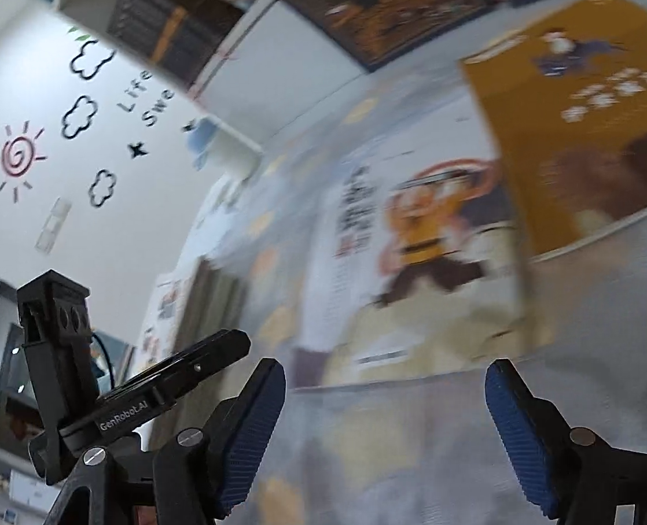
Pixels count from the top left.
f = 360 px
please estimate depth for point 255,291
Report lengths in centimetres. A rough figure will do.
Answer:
Approx. 36 cm
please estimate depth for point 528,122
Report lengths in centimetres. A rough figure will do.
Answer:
Approx. 18 cm
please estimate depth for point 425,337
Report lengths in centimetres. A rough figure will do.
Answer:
Approx. 18 cm
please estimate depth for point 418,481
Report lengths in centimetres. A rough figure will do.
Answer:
Approx. 14 cm
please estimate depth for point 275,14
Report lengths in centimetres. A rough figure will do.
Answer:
Approx. 40 cm
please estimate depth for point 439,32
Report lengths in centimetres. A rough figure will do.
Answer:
Approx. 34 cm
